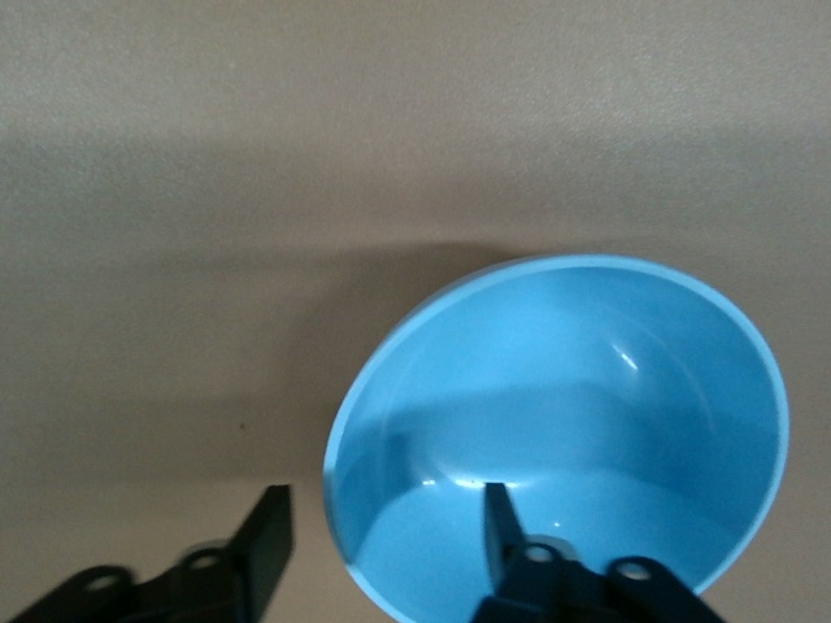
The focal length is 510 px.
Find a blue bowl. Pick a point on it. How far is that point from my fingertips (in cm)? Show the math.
Where the fingertips would meet: at (387, 507), depth ~ 16.4 cm
Blue bowl: at (584, 390), depth ~ 18.9 cm
Forward = object depth - fingertip depth = 18.9 - 16.4 = 2.5 cm
Right of the fingertips ~ 7.2 cm
Down from the fingertips ~ -3.5 cm
Distance = sqrt(forward**2 + right**2 + down**2) = sqrt(2.5**2 + 7.2**2 + (-3.5)**2) = 8.4 cm
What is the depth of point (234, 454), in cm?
19.6
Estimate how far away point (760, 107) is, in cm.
16.7
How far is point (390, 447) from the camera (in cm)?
18.6
